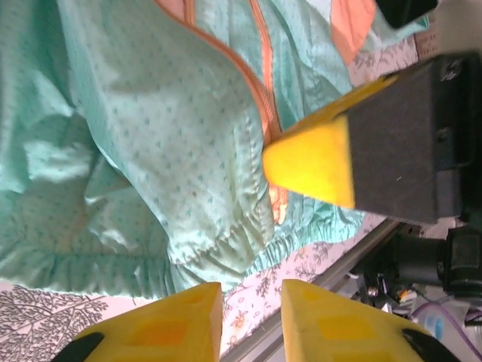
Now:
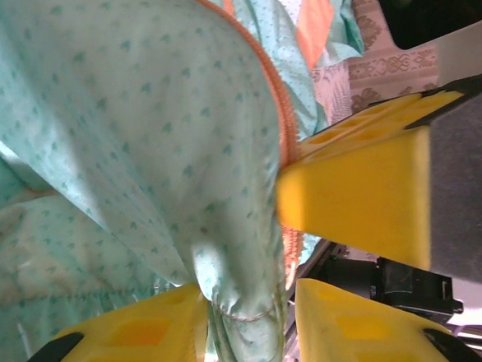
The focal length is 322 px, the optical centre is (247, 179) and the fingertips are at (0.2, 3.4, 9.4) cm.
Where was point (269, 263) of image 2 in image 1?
[249, 207]
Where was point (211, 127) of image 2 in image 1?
[203, 131]
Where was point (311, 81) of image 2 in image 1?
[349, 70]
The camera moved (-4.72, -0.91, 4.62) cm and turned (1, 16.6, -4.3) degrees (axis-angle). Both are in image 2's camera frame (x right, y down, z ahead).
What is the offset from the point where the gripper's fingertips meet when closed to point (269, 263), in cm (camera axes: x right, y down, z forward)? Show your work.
Match in image 1: (249, 207)
Lens distortion: small
Without the rotation = (249, 207) rotated by (-1, -16.6, 4.3) degrees = (151, 210)
Disparity in x = 151 - 269 = -118 px
Pixels from centre = 151 - 247 = -96 px
Depth = (focal length * move right - pixels from centre * move ahead) / disparity = (322 * (-4.72) - (-96) * 4.62) / (-118) = (-1519.84 - (-443.52)) / (-118) = -1076.32 / (-118) = 9.1 cm
Right of the camera = (x - centre x) * depth / focal length = (269 - 247) * 9.1 / 322 = 0.6 cm
Down from the camera = (y - centre y) * depth / focal length = (263 - 179) * 9.1 / 322 = 2.4 cm
From the fingertips = (right, down, depth) - fingertips = (0.6, 2.4, 9.1) - (0.2, 3.4, 9.4) = (0.4, -1.0, -0.3) cm
Is that point where the fingertips would close? maybe
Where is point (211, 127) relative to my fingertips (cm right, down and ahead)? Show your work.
Match in image 1: (203, 131)
Lens distortion: small
Without the rotation = (203, 131) rotated by (-1, -16.6, 4.3) degrees = (105, 126)
Disparity in x = 105 - 211 = -106 px
Pixels from centre = 105 - 247 = -142 px
Depth = (focal length * move right - pixels from centre * move ahead) / disparity = (322 * (-4.72) - (-142) * 4.62) / (-106) = (-1519.84 - (-656.04)) / (-106) = -863.8 / (-106) = 8.1 cm
Right of the camera = (x - centre x) * depth / focal length = (211 - 247) * 8.1 / 322 = -0.9 cm
Down from the camera = (y - centre y) * depth / focal length = (127 - 179) * 8.1 / 322 = -1.3 cm
From the fingertips = (right, down, depth) - fingertips = (-0.9, -1.3, 8.1) - (0.2, 3.4, 9.4) = (-1.1, -4.7, -1.3) cm
Is that point where the fingertips would close? no
